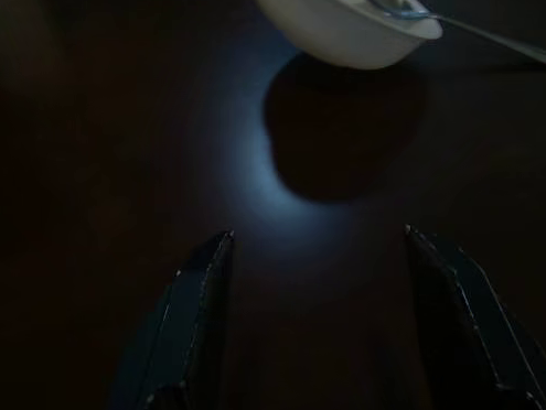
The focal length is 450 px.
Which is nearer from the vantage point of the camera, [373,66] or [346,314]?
[346,314]

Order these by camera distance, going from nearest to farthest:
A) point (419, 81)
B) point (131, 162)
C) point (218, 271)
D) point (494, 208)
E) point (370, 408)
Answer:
point (218, 271)
point (370, 408)
point (494, 208)
point (131, 162)
point (419, 81)

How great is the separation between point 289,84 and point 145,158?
0.380 ft

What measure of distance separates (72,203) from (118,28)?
8.90 inches

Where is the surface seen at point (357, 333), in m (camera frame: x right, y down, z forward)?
(0.033, 0.050, 0.178)

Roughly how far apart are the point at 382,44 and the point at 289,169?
0.100m

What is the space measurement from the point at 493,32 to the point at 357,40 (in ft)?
0.518

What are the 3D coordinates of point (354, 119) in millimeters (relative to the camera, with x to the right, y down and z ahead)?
(52, -54, 282)

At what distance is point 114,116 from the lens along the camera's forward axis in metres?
0.299

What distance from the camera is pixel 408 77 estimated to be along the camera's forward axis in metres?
0.314

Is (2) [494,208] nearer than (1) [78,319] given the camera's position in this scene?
No

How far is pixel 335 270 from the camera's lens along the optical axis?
20.1cm

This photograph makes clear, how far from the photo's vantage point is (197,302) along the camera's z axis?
0.267 feet

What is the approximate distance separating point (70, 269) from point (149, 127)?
111 millimetres

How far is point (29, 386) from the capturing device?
0.172m

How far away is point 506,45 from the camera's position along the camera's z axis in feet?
1.054

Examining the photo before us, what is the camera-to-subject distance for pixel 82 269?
0.211 meters

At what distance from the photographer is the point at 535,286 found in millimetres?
191

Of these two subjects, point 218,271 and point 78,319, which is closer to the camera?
point 218,271

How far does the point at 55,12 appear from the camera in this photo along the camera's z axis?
0.437 metres

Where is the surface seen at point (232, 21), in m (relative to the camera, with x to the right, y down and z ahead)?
(-0.036, -0.164, 0.395)

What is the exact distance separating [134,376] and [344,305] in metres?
0.130

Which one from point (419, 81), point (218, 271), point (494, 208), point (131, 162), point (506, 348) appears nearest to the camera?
point (506, 348)
